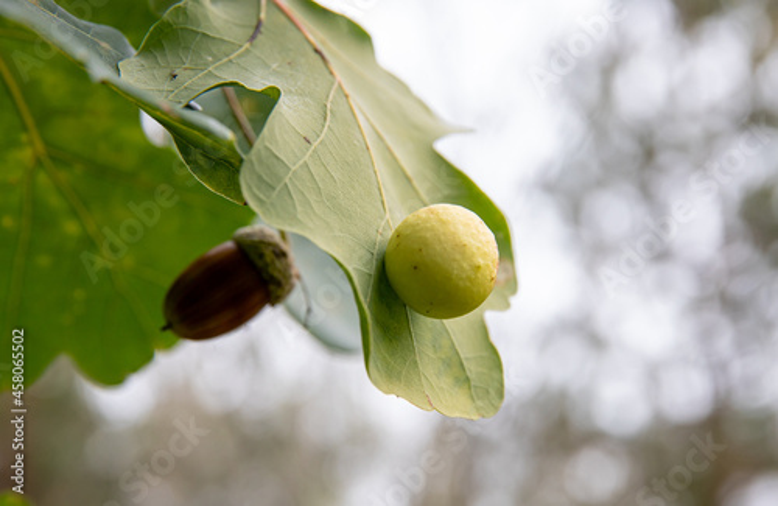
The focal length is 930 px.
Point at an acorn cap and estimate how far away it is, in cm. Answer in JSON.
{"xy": [269, 259], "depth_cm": 16.7}
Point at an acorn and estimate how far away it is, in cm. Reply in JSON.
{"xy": [231, 284], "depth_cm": 16.8}
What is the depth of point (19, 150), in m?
0.170
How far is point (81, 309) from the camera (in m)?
0.190
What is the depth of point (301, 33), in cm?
14.0
